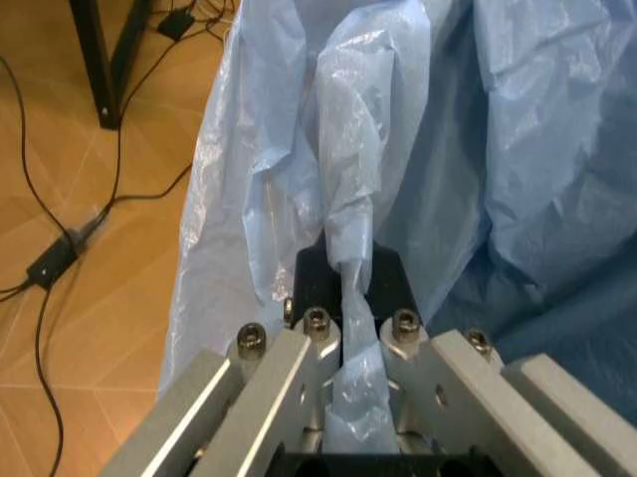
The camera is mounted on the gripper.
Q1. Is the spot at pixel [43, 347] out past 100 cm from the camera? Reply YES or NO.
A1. NO

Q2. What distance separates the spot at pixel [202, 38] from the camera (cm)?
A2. 142.4 cm

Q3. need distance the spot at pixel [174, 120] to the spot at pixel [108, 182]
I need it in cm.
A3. 29.1 cm

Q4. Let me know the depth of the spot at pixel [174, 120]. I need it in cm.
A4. 116.0 cm

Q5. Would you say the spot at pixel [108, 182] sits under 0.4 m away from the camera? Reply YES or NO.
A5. NO

